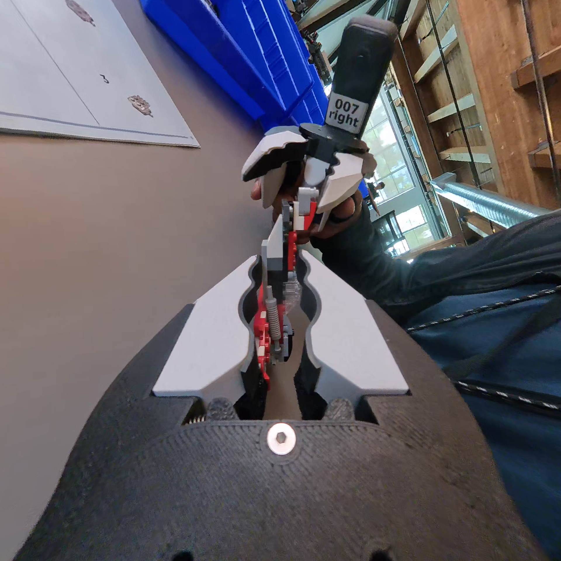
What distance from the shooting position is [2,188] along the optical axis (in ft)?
0.305

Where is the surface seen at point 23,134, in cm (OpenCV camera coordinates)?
(-11.6, -6.6, 10.6)

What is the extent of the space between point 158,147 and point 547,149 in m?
5.485

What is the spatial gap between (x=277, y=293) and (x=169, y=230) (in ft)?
0.274

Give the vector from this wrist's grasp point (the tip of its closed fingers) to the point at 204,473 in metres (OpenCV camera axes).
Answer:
(-0.015, 0.053, -0.107)

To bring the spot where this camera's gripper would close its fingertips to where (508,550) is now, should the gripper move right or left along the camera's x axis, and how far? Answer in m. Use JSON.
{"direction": "right", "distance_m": 0.038}

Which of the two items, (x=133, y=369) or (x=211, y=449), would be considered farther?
(x=133, y=369)

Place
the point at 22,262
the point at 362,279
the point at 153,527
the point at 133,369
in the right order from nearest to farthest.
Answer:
the point at 153,527 → the point at 133,369 → the point at 22,262 → the point at 362,279

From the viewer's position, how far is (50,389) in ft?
0.276

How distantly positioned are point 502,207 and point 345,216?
513.6 centimetres

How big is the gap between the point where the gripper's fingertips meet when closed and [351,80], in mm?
191

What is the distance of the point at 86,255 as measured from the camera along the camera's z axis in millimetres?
109

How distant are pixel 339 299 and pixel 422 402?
4.4cm

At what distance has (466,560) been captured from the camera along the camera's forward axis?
0.120 feet

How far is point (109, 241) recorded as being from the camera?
0.120 m

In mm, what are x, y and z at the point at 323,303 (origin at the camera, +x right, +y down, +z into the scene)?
(17, 9, 94)

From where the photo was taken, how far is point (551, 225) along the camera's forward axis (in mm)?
274

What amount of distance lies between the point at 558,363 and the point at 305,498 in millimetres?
284

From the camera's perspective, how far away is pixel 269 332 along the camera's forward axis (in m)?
0.144

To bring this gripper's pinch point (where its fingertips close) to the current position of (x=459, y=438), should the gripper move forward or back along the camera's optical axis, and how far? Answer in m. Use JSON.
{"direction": "back", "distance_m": 0.098}

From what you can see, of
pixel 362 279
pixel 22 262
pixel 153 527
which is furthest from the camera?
pixel 362 279

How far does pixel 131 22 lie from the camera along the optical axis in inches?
7.99

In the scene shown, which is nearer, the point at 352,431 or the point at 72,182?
the point at 352,431

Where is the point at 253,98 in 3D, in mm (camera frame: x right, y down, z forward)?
(-38, -256, 330)

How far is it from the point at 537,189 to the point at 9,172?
6.019 metres

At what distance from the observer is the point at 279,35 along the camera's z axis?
1.216 ft

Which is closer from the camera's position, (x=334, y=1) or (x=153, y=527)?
(x=153, y=527)
